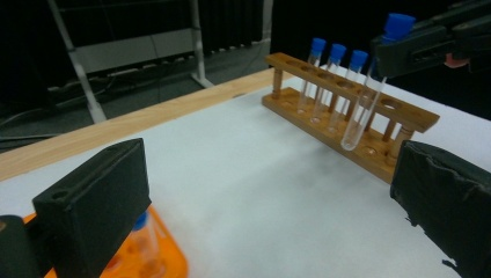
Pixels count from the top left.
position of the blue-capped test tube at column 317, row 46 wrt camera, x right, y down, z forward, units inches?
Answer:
(3.8, -4.8, 13.0)
